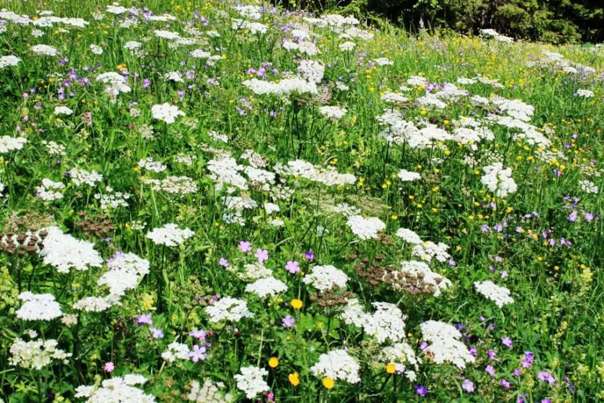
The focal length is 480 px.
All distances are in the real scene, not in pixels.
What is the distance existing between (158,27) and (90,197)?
13.0ft

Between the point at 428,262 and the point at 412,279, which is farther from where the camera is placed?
the point at 428,262

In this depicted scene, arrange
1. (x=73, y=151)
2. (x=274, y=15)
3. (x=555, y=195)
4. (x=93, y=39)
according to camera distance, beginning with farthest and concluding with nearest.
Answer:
(x=274, y=15) → (x=93, y=39) → (x=555, y=195) → (x=73, y=151)

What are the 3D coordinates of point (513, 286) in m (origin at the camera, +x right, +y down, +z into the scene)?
(1.60, 0.64, 3.62)

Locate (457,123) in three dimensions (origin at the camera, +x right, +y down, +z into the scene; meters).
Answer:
(1.71, -0.86, 5.26)

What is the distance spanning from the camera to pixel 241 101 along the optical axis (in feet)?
16.4

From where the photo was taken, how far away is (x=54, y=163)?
3.77 meters

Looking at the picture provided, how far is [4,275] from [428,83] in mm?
5994

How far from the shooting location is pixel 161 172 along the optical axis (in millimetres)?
4023

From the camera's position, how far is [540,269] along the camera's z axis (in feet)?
12.9

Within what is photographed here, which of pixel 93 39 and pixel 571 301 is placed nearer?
pixel 571 301

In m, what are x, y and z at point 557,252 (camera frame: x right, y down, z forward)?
(2.22, 0.45, 4.15)

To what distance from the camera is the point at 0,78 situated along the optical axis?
4711 mm

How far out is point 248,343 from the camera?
8.55 feet

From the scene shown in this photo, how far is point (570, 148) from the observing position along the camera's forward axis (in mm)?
6113

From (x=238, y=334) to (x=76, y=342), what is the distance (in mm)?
818

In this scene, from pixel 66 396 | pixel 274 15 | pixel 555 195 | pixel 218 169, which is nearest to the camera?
pixel 66 396

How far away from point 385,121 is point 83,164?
102 inches

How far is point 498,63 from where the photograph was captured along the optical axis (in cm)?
934

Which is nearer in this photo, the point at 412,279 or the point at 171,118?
the point at 412,279

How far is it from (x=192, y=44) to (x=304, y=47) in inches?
62.5

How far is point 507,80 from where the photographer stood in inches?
319

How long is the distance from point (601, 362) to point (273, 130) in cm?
338
